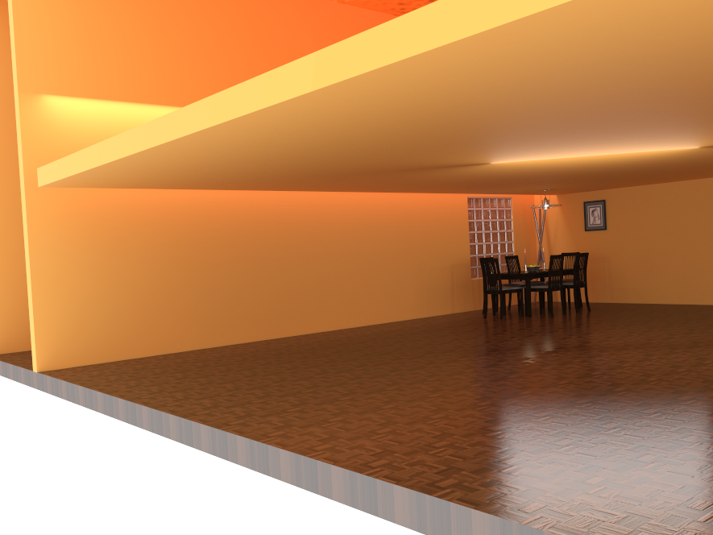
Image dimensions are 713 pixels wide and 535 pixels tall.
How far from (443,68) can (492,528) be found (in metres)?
1.82

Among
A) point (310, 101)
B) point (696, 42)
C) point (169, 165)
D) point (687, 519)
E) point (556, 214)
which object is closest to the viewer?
point (687, 519)

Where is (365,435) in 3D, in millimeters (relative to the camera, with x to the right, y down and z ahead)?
(47, 893, 3789)

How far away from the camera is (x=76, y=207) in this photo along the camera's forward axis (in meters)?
6.98

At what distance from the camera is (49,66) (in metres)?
6.85

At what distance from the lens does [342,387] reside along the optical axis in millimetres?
5192

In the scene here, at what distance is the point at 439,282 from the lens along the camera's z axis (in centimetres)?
1035

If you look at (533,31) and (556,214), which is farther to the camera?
(556,214)

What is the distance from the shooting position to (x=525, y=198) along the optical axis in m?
11.7

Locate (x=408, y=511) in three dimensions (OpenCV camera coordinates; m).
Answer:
(0.21, 1.00, 2.91)

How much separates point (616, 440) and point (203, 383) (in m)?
3.30

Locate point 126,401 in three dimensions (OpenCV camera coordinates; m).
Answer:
(-1.65, 0.97, 5.09)

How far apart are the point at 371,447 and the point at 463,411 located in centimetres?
89

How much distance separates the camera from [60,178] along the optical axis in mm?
5902

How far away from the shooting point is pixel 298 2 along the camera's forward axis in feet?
28.9

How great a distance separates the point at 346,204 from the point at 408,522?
6.60 meters

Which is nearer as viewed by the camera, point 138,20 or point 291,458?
point 291,458

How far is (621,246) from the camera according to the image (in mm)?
10748

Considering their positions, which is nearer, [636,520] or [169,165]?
[636,520]

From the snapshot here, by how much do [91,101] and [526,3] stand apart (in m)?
5.79

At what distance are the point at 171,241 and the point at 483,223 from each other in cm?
523

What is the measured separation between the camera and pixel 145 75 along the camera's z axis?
24.6 feet

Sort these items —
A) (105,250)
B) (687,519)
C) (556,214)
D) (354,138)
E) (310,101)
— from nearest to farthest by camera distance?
(687,519) → (310,101) → (354,138) → (105,250) → (556,214)
